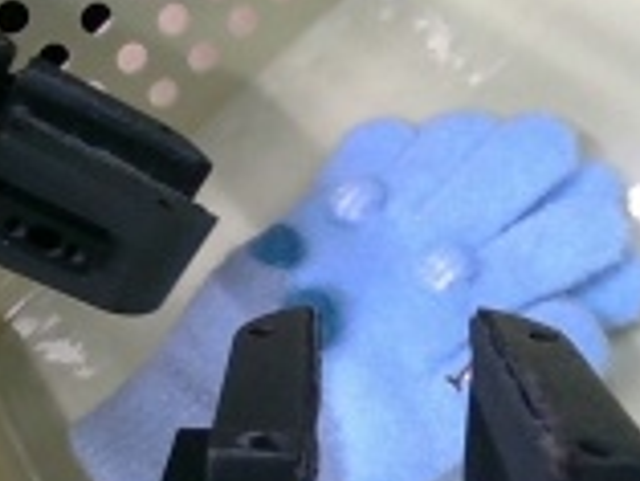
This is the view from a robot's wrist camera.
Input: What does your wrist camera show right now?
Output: A soft blue glove with round spots on it lies on a pale surface beside a panel with holes, with black gripper parts in the foreground.
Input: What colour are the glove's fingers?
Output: The glove's fingers are light blue.
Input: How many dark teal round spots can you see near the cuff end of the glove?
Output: There are two dark teal round spots.
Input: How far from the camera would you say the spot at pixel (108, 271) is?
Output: 0.155 metres
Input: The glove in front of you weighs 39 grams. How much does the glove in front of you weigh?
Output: The glove weighs 39 grams.
